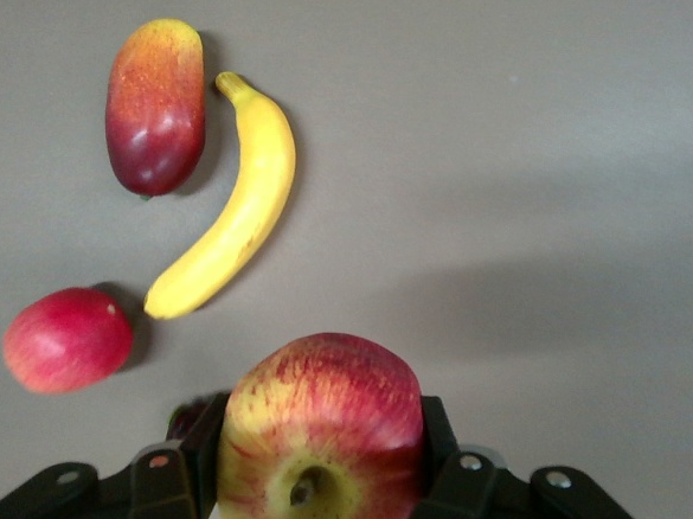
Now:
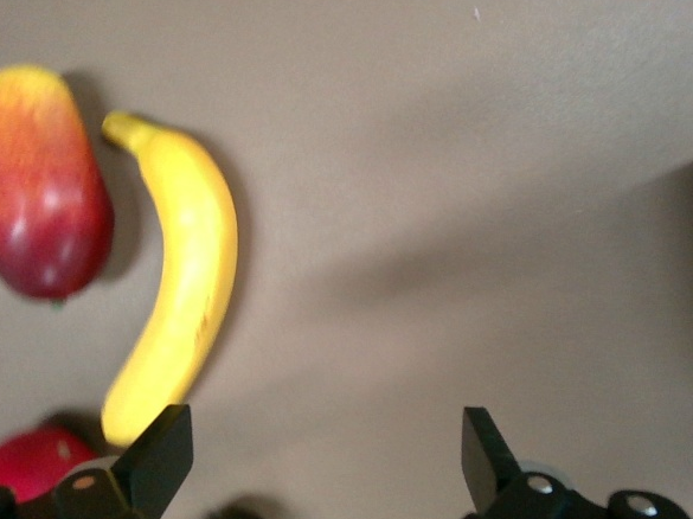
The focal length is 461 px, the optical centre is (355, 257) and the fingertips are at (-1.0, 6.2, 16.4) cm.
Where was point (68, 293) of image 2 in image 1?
[154, 193]
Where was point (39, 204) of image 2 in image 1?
[162, 121]
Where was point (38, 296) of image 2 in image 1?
[132, 189]
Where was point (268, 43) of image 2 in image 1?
[356, 54]
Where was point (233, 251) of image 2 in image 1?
[285, 197]
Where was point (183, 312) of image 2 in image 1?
[237, 229]
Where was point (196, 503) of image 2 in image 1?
[192, 386]
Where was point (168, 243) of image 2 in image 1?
[241, 177]
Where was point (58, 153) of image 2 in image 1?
[185, 89]
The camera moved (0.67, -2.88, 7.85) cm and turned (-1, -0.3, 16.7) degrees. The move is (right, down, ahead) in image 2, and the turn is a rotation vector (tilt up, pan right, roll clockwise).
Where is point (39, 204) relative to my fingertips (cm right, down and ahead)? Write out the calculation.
Same point in image 1: (162, 121)
Lens distortion: small
With the camera's turn undone = (162, 121) rotated by (1, 0.3, -16.7) degrees = (132, 174)
Disparity in x = 132 - 39 = 93 px
Pixels from centre = 132 - 355 = -223 px
Depth = (focal length * move right - pixels from centre * move ahead) / disparity = (461 * 0.67 - (-223) * 7.85) / 93 = (308.87 - (-1750.55)) / 93 = 2059.42 / 93 = 22.1 cm
Right of the camera ~ -15.3 cm
Down from the camera ~ -2.6 cm
From the fingertips = (right, down, depth) - fingertips = (-15.3, -2.6, 22.1) - (-1.0, 6.2, 16.4) = (-14.3, -8.8, 5.7) cm
Is that point where the fingertips would close? no
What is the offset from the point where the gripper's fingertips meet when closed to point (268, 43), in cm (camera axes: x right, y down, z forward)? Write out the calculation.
Same point in image 1: (356, 54)
Lens distortion: small
With the camera's turn undone = (356, 54) rotated by (1, 0.3, -16.7) degrees = (298, 53)
Disparity in x = 298 - 268 = 30 px
Pixels from centre = 298 - 355 = -57 px
Depth = (focal length * move right - pixels from centre * move ahead) / disparity = (461 * 0.67 - (-57) * 7.85) / 30 = (308.87 - (-447.45)) / 30 = 756.32 / 30 = 25.2 cm
Right of the camera = (x - centre x) * depth / focal length = (268 - 355) * 25.2 / 461 = -4.8 cm
Down from the camera = (y - centre y) * depth / focal length = (43 - 257) * 25.2 / 461 = -11.7 cm
From the fingertips = (right, down, depth) - fingertips = (-4.8, -11.7, 25.2) - (-1.0, 6.2, 16.4) = (-3.8, -17.9, 8.8) cm
Is that point where the fingertips would close? no
